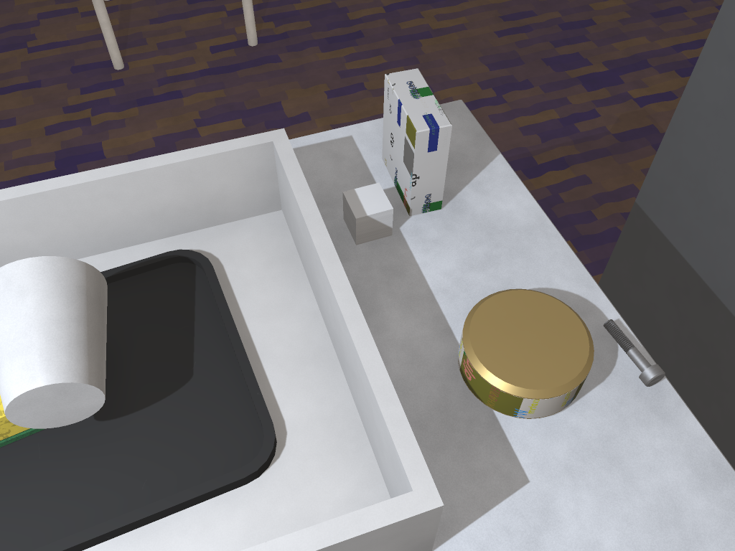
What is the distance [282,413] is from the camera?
0.440 meters

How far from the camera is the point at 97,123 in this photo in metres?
1.747

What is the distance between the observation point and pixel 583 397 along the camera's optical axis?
452 millimetres

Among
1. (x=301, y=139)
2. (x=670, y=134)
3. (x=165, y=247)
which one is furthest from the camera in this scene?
(x=670, y=134)

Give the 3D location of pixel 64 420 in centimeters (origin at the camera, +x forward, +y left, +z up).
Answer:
(38.8, 17.3, -8.3)

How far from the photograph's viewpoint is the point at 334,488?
16.13 inches

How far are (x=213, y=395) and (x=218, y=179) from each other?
0.536ft

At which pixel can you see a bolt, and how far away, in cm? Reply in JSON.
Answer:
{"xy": [646, 369], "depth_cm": 45.0}

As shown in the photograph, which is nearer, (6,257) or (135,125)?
(6,257)

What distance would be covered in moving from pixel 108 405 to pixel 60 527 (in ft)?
0.257

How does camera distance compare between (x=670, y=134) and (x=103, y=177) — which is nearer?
(x=103, y=177)

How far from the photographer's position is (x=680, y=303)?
2.920 ft

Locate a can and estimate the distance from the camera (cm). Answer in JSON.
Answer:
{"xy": [525, 353], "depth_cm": 43.2}

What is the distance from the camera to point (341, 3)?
211.2 cm

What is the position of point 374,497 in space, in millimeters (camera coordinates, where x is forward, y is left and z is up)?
(406, -4, -133)

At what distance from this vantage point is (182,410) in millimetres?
438

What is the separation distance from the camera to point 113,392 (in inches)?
17.54

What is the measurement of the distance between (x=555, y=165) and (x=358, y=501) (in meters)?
1.396

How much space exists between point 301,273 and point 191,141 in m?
1.298
